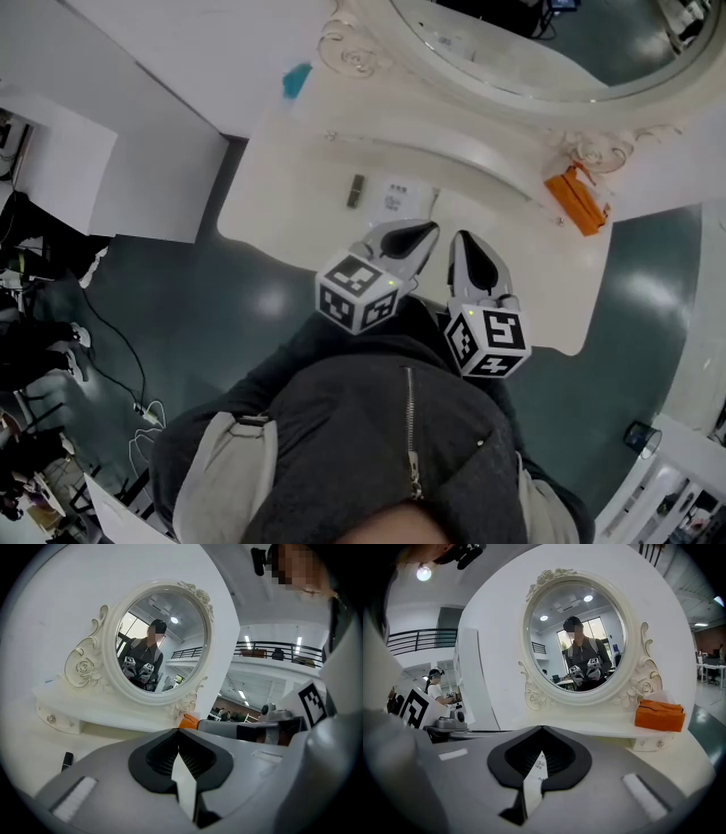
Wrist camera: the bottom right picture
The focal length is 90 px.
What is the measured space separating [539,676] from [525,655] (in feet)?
0.459

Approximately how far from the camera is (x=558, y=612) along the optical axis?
1.117 feet

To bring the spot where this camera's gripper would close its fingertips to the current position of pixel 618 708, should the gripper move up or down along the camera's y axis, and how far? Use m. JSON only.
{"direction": "down", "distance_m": 0.034}

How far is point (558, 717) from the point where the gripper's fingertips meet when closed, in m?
0.331

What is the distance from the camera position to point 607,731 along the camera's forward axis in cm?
21.1

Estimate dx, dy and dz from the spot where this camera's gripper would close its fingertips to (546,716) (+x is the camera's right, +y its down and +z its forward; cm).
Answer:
(1.9, 11.8, 36.4)

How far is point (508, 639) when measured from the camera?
55.3cm

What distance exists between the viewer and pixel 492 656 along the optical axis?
0.727 meters

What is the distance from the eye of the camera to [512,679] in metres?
0.605

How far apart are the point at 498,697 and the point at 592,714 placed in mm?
816

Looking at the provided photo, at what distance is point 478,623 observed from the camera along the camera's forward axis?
2.733 ft

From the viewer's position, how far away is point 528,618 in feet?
1.338

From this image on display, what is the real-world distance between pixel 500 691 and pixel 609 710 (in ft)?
2.708

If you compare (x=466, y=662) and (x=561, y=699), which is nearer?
(x=561, y=699)

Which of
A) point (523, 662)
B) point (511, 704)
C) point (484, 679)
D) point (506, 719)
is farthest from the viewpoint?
point (484, 679)

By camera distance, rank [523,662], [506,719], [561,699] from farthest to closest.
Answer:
1. [506,719]
2. [523,662]
3. [561,699]

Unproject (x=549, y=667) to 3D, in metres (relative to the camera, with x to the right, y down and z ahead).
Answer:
(0.028, -0.100, 0.435)

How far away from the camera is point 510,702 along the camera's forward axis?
0.689m

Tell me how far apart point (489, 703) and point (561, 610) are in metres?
1.149

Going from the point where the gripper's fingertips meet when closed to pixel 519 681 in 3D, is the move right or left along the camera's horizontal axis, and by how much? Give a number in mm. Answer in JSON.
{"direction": "left", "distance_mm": 161}

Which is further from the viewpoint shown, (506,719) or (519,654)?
(506,719)

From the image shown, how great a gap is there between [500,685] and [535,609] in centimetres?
65.7

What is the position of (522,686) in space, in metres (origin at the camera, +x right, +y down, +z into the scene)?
(-0.141, 0.000, 0.559)

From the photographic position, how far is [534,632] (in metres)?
0.430

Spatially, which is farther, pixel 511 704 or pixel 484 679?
pixel 484 679

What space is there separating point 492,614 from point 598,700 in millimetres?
1106

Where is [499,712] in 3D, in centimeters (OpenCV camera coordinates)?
(-50.1, 29.5, 88.0)
